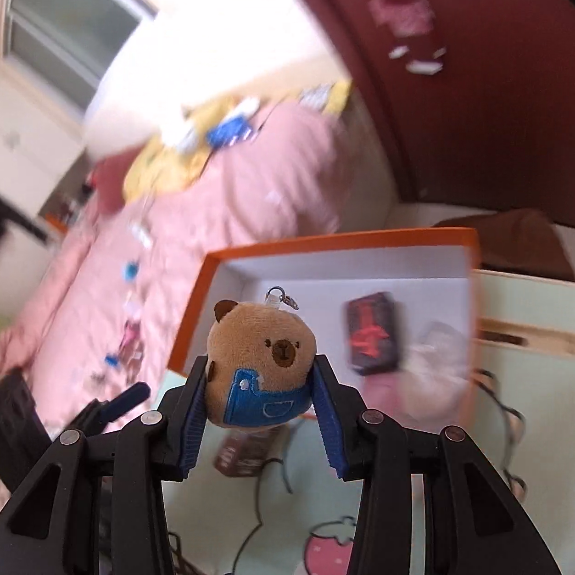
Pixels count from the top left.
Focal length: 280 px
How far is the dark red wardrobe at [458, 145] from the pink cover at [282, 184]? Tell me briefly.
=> From the dark red wardrobe at [458, 145] to the pink cover at [282, 184] it is 20.9 inches.
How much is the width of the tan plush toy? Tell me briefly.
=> The breadth of the tan plush toy is about 1.6 inches.
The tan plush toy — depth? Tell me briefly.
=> The tan plush toy sits 4.0 inches from the camera.
